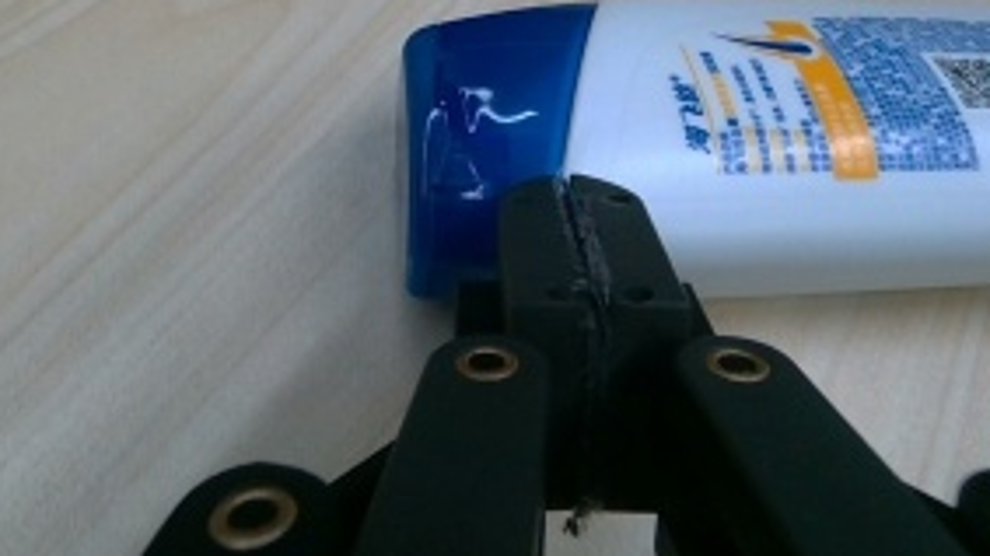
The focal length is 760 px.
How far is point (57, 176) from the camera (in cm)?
13.4
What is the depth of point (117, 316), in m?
0.124
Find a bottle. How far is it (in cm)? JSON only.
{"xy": [858, 145], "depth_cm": 12.2}
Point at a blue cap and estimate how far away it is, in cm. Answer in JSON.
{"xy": [488, 64], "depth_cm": 10.5}
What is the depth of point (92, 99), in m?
0.143
